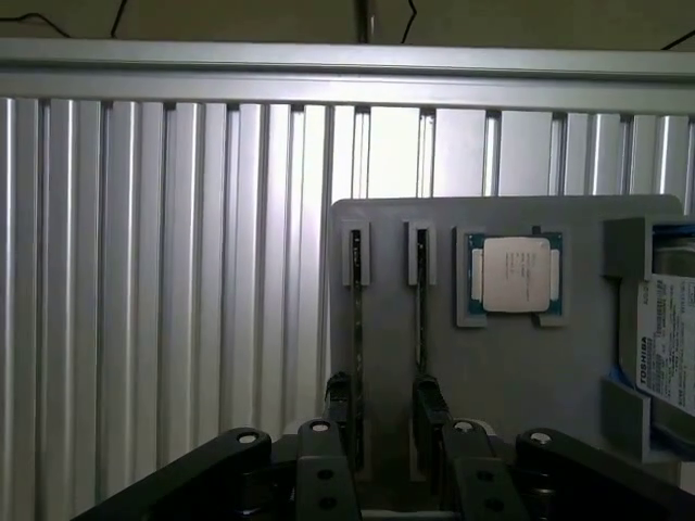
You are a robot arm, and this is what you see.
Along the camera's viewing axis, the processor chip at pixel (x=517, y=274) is 237 mm out.
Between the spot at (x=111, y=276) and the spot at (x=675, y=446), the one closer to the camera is the spot at (x=675, y=446).
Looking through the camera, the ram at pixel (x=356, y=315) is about 244 mm away.
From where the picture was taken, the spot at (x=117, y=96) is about 265 mm away.
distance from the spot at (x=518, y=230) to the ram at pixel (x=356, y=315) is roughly 106 mm
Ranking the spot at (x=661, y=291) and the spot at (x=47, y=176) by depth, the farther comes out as the spot at (x=47, y=176).
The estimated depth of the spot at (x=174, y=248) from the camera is 265 mm.
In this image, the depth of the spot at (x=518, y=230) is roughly 249 mm.
